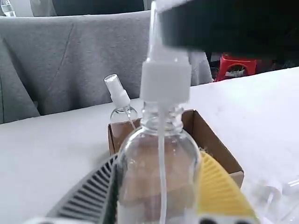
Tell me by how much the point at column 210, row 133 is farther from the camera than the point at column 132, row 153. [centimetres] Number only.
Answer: 23.1
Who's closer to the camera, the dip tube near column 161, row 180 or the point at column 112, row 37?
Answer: dip tube near column 161, row 180
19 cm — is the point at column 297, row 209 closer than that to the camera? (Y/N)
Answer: N
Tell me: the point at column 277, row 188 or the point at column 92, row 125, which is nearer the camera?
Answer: point at column 277, row 188
